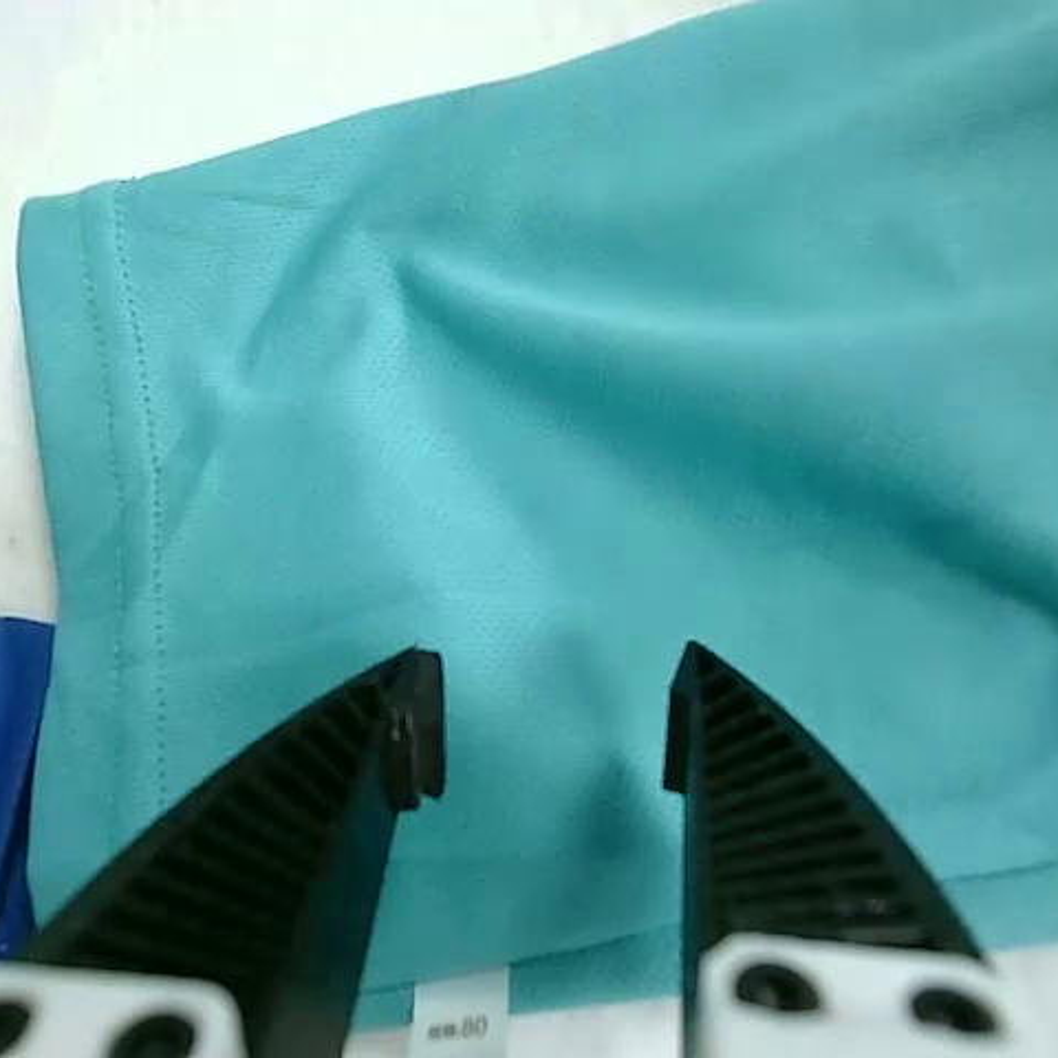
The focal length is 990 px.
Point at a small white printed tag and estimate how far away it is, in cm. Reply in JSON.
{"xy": [452, 1019], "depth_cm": 14.6}
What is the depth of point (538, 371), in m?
0.170
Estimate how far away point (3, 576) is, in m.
0.188
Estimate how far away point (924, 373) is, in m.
0.156
